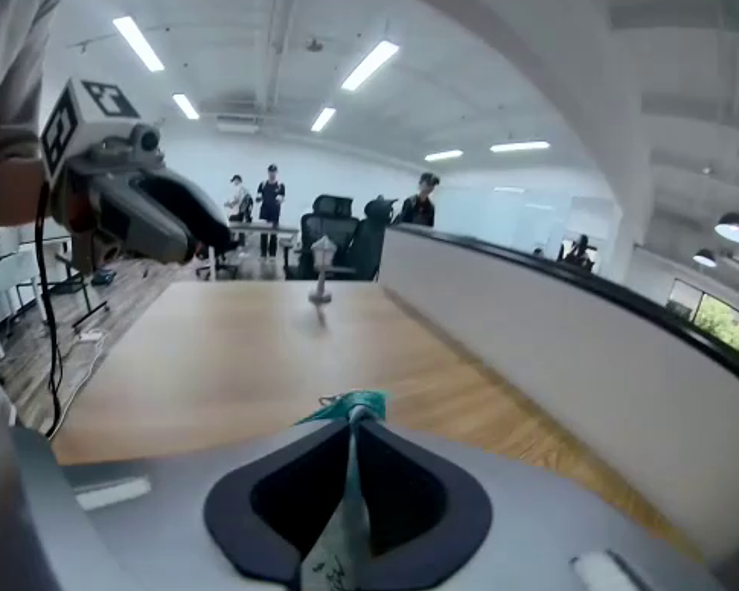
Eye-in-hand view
Query: How much extra depth does the spot at <552, 180> have over the spot at <349, 303> (m)? Format: JSON
Result: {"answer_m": 2.99}
Query: Determine whether the spot at <415, 242> is positioned at a distance of less than 1.4 metres from the camera. Format: JSON
Result: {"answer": true}
Query: How far does the spot at <442, 364> lie from the point of view of this shot (m)? Format: JSON
Result: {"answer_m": 0.49}
Query: Estimate, in the real 3D scene, the distance from the spot at <300, 156> to the spot at <415, 242>. Measure in m. Format: JSON
Result: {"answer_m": 5.65}
Query: Depth-wise, which is further back, the spot at <534, 218> or the spot at <300, 156>? Format: JSON
Result: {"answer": "spot at <300, 156>"}
Query: If you stretched a string from the spot at <349, 303> straight to the spot at <442, 364>, how long would it be (m)? Format: JSON
Result: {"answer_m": 0.37}
